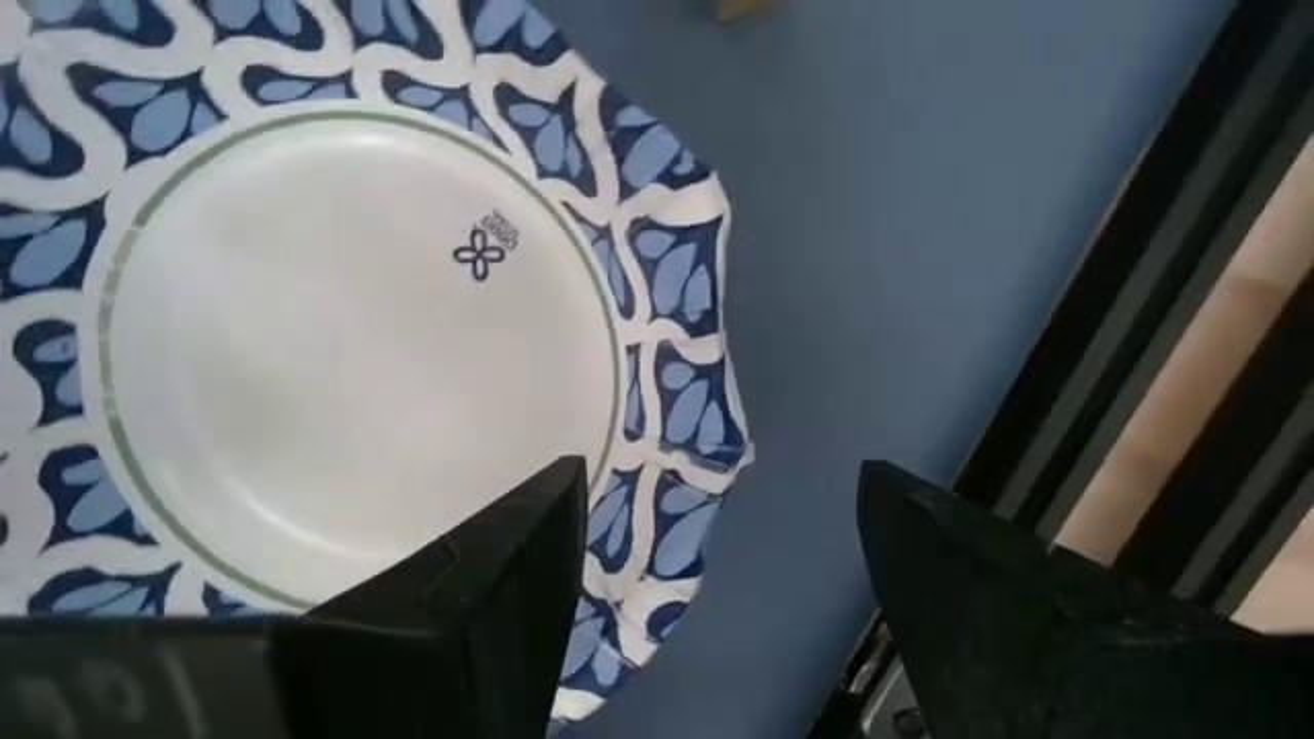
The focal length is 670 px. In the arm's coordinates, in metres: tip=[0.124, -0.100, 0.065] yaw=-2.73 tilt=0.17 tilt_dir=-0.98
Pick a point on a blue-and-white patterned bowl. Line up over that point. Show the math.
Blue-and-white patterned bowl: pixel (144, 81)
Where the gripper would land: (714, 434)
Offset right in the image ≈ -0.121 m
Offset up in the image ≈ 0.073 m
Image right, in the arm's axes = (cos(yaw), sin(yaw)) = (cos(-2.73), sin(-2.73)) = (-0.916, -0.400)
Image up, in the arm's axes = (-sin(yaw), cos(yaw)) = (0.400, -0.916)
Move = offset right × image right + offset up × image up = -0.121 × (-0.916, -0.400) + 0.073 × (0.400, -0.916) = (0.140, -0.018) m
Goal = tip + move = (0.124, -0.100) + (0.140, -0.018) = (0.264, -0.118) m
Length of the move = √(0.140² + (-0.018)²) = 0.141 m
Lined up already (within 0.02 m)? 0.141 ≥ 0.02, so no
